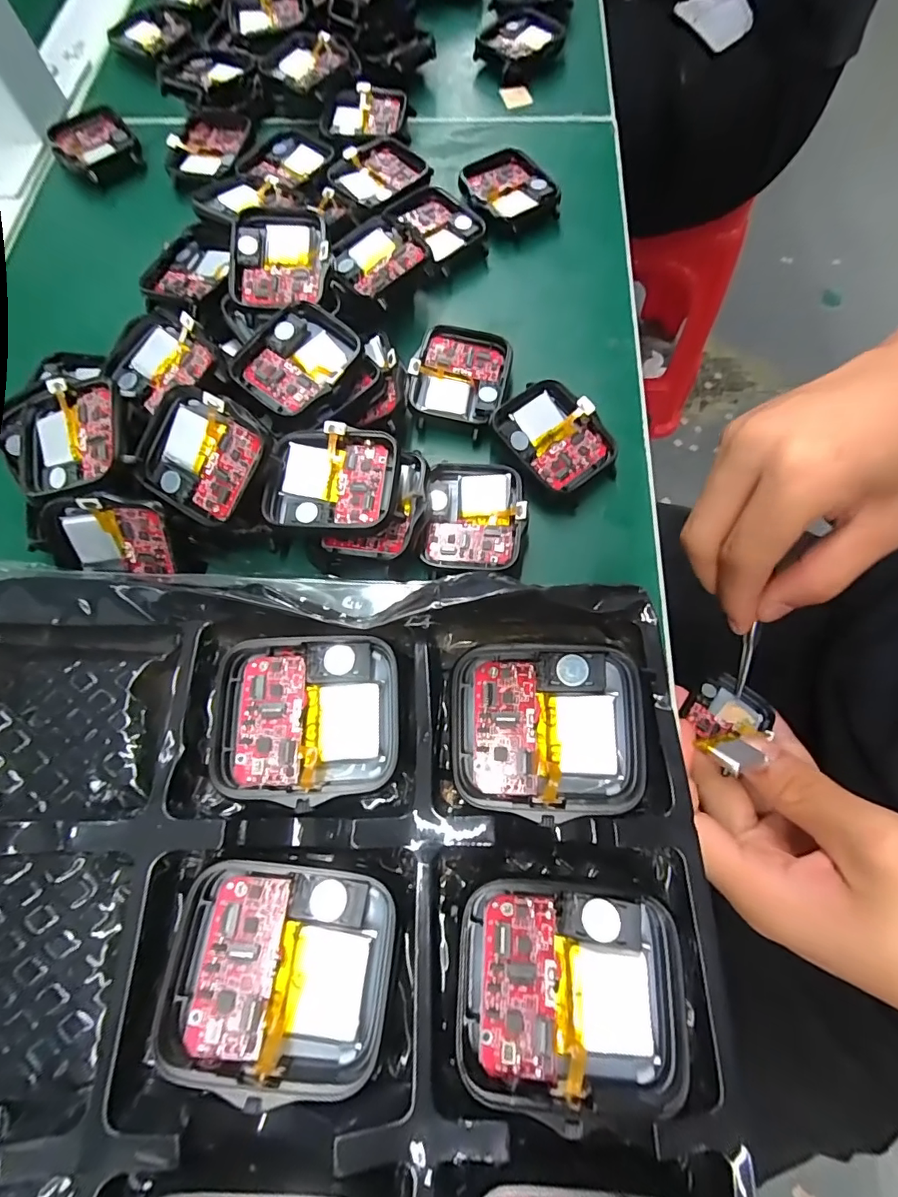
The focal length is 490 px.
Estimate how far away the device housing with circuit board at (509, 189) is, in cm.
23.0
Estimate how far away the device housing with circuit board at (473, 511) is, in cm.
17.4
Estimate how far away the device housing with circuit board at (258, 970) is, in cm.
9.8
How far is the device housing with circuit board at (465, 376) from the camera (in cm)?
19.6
